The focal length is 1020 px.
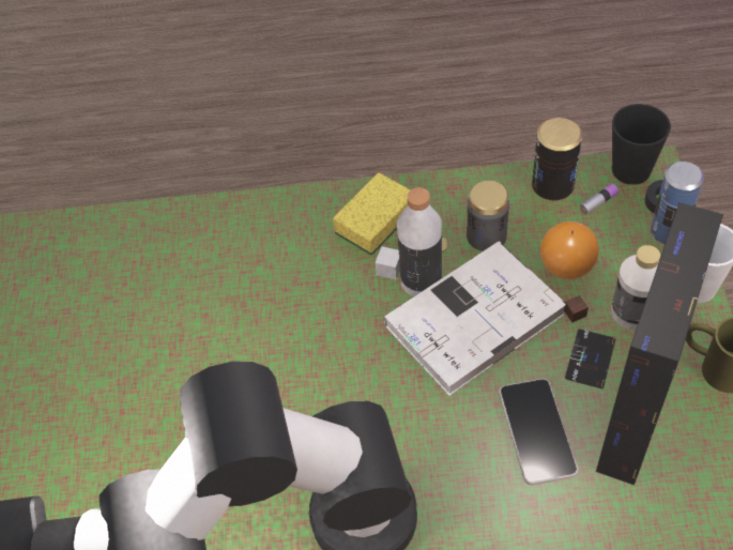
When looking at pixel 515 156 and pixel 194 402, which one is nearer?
pixel 194 402

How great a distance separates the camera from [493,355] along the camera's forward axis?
1.413m

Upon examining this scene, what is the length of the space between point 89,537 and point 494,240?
739 mm

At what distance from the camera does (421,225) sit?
54.40 inches

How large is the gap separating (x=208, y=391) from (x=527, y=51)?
207.8 centimetres

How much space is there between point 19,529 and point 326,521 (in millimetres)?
331

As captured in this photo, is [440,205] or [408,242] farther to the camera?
[440,205]

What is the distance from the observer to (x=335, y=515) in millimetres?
1142

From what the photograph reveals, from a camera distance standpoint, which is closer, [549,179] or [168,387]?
[168,387]

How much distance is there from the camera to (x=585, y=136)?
267.6 cm

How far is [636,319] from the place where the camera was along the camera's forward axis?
142.6 centimetres

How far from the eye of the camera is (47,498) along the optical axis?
1353mm

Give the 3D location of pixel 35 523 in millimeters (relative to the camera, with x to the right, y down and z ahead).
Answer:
(-353, 265, 1090)

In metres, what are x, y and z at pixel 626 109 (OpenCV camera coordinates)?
(0.395, -0.251, 1.561)

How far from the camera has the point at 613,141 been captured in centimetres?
155.3

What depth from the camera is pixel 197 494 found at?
3.340ft

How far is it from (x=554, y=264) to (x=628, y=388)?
35.4cm
